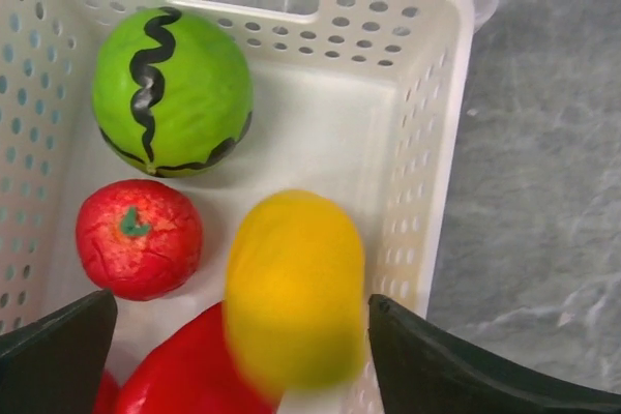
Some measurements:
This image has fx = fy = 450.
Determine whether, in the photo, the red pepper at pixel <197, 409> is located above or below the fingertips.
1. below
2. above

1

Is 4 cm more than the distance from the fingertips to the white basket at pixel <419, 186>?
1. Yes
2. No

2

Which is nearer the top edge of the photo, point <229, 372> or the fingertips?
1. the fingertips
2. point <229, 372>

1

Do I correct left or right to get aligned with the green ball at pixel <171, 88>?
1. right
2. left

2

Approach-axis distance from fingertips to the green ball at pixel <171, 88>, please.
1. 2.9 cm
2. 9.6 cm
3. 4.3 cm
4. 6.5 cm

2

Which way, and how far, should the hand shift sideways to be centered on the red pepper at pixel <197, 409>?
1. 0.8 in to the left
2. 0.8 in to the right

1

